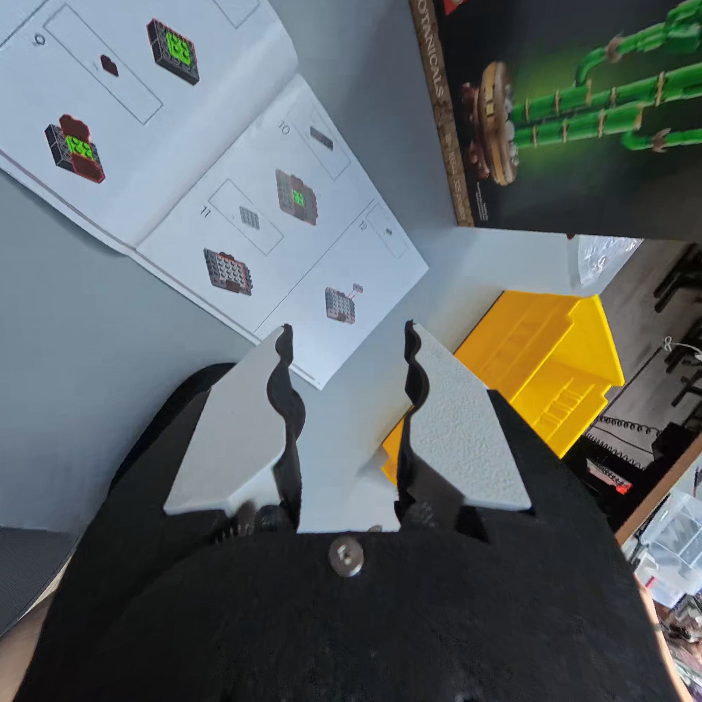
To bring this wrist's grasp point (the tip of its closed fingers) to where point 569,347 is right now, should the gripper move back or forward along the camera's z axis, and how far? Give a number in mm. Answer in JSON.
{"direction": "forward", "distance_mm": 260}

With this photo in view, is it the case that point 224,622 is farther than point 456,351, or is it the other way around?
point 456,351

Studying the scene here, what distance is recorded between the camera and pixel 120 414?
23.9 cm

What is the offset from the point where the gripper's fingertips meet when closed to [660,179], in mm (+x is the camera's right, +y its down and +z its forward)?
(169, -80, 6)

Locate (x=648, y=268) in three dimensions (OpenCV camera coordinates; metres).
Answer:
(2.151, -0.596, 2.128)

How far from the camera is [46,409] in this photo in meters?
0.216

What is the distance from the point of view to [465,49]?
204 mm

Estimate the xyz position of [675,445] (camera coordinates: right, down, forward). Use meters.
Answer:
(1.257, 0.364, 1.140)

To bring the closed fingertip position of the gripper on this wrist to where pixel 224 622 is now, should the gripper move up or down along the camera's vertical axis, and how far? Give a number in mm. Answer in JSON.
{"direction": "down", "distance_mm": 53}

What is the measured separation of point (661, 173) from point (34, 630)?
1.891 ft

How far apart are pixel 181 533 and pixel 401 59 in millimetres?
325

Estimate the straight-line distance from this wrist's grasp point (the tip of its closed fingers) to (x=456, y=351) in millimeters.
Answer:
273

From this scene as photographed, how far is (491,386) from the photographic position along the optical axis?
32.4 cm

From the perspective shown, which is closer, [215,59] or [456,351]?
[215,59]

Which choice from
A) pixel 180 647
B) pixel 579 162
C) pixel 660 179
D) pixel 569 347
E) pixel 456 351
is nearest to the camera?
pixel 180 647

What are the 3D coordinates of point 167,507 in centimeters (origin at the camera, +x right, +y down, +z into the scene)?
(-3.8, 3.3, 6.1)

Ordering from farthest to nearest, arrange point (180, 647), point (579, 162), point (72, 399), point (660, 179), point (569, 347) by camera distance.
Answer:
point (569, 347) → point (72, 399) → point (579, 162) → point (660, 179) → point (180, 647)

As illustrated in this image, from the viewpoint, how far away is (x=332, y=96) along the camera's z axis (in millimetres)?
220

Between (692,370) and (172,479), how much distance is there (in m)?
5.335

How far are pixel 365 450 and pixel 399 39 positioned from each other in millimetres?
403

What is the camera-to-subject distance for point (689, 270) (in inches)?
88.50

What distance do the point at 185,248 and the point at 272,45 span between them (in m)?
0.140

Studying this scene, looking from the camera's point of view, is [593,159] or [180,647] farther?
[593,159]

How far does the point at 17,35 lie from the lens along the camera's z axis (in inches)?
5.87

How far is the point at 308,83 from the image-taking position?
21.1 cm

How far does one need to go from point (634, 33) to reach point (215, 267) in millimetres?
268

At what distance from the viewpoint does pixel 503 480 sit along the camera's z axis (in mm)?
66
